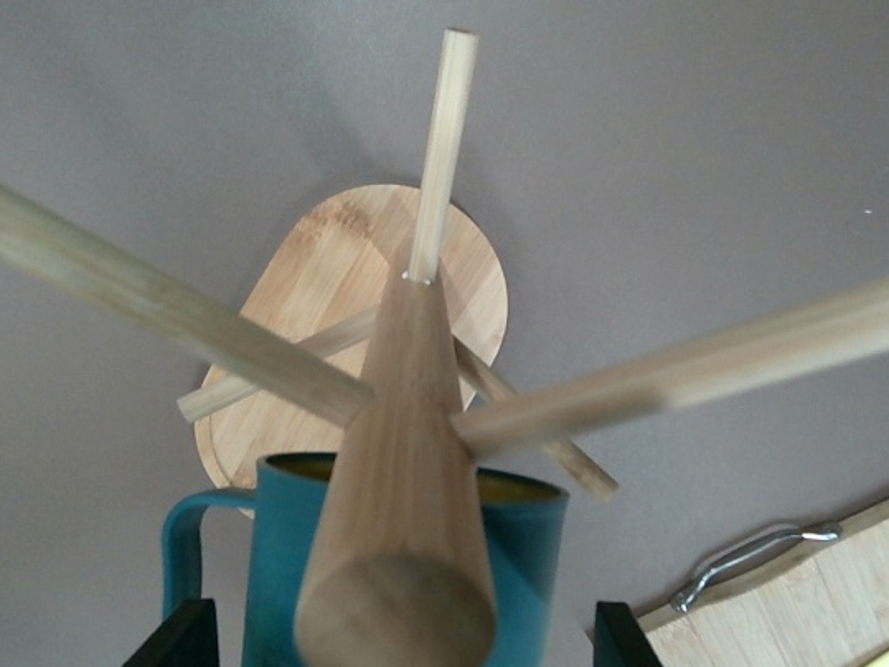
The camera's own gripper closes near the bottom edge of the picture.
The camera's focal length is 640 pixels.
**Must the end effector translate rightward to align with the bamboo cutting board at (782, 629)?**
Yes.

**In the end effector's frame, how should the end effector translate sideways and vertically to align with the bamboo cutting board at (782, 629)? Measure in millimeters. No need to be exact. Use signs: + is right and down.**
[238, 118]

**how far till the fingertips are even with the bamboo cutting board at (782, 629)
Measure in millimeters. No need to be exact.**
256

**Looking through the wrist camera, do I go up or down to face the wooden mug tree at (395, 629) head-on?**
up

